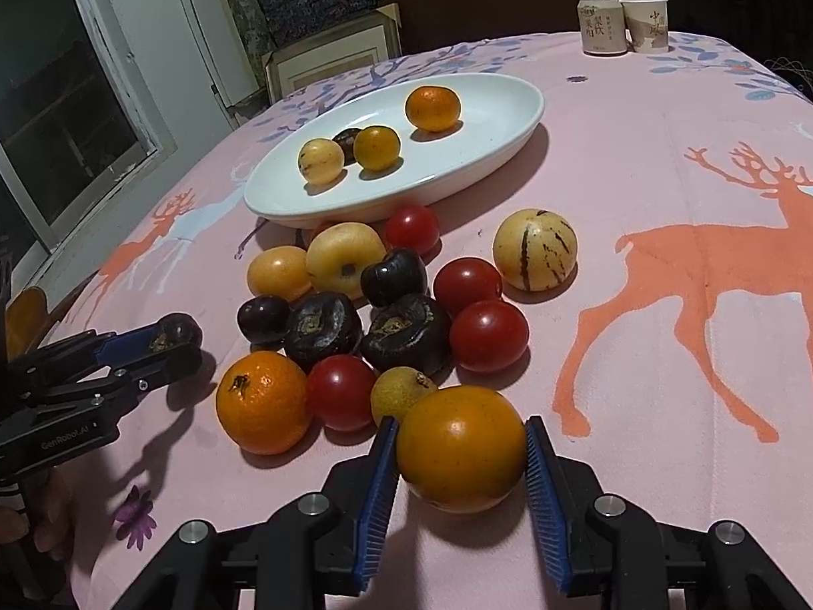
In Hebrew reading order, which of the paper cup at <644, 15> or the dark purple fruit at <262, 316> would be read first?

the paper cup

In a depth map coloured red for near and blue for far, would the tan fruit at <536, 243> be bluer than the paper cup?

no

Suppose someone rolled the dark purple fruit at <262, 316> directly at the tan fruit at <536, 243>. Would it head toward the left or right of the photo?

right

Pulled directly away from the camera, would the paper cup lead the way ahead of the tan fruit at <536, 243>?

yes

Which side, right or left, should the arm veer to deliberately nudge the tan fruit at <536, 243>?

right

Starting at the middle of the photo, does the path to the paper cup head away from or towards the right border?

towards

